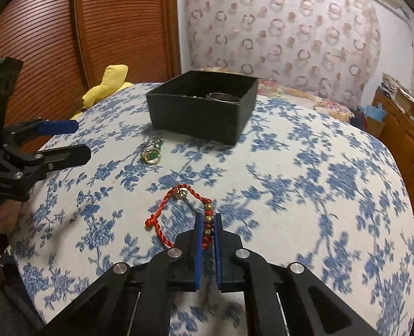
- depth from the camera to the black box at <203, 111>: 19.5 cm
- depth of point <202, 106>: 19.0 cm
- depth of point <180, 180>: 17.7 cm
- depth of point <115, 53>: 74.5 cm
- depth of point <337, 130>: 24.9 cm
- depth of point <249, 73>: 185.4 cm
